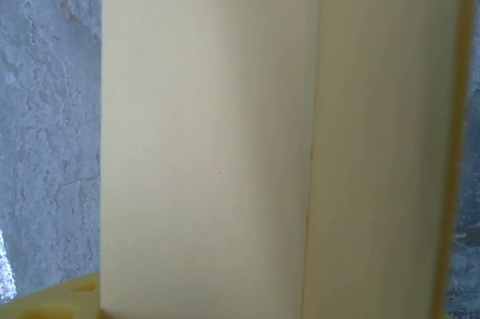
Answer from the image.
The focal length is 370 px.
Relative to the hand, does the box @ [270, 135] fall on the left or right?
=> right
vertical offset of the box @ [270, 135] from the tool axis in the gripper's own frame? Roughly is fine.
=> up 5 cm
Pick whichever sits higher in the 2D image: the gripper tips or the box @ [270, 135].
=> the box @ [270, 135]
